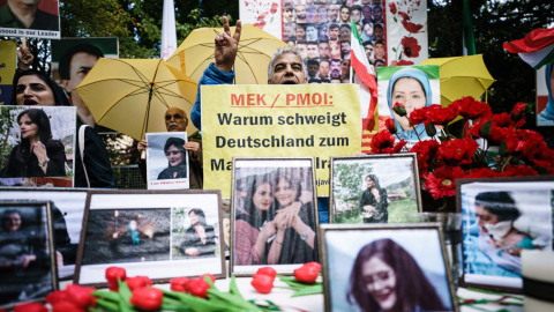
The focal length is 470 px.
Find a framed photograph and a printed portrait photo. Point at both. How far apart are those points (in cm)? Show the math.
Framed photograph: at (151, 235), depth ≈ 121.9 cm
Printed portrait photo: at (274, 214), depth ≈ 129.7 cm
Gap in the image plane ≈ 32.2 cm
Depth gap = 129.7 - 121.9 = 7.8 cm
Distance = sqrt(gap in the image plane^2 + depth gap^2) = sqrt(32.2^2 + 7.8^2) = 33.1 cm
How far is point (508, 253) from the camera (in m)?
1.127
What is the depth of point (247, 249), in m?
1.267
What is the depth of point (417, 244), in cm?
104.2
